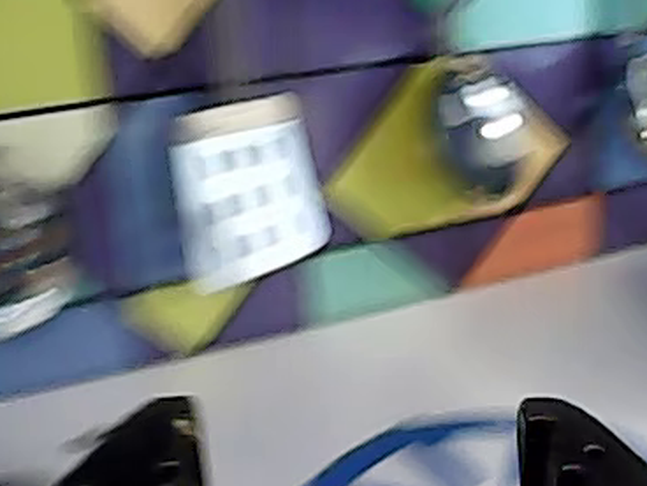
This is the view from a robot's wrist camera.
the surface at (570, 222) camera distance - 0.404 m
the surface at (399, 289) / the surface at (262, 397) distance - 0.070 m
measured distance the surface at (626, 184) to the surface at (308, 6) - 0.145 m
